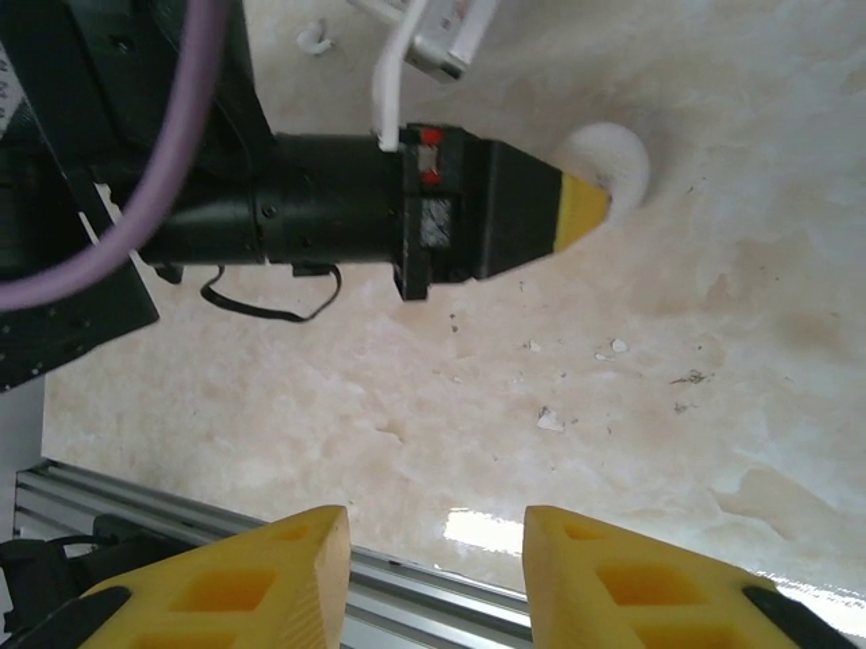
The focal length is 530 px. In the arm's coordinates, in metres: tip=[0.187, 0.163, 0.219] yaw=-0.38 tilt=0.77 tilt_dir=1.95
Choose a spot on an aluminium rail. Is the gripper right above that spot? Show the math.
Aluminium rail: pixel (204, 519)
Spot straight below the gripper: (664, 425)
Gap right in the picture ≈ -0.382 m
Gap up in the picture ≈ -0.101 m
Picture right, in the arm's axes = (cos(yaw), sin(yaw)) = (cos(-0.38), sin(-0.38)) = (0.929, -0.371)
Picture up, in the arm's axes = (-sin(yaw), cos(yaw)) = (0.371, 0.929)
Move = gap right × picture right + gap up × picture up = -0.382 × (0.929, -0.371) + (-0.101) × (0.371, 0.929) = (-0.392, 0.048) m
Target = tip + move = (0.187, 0.163) + (-0.392, 0.048) = (-0.205, 0.211) m
Distance to move = √((-0.392)² + 0.048²) = 0.395 m
Lined up (within 0.02 m)? 0.395 ≥ 0.02, so no
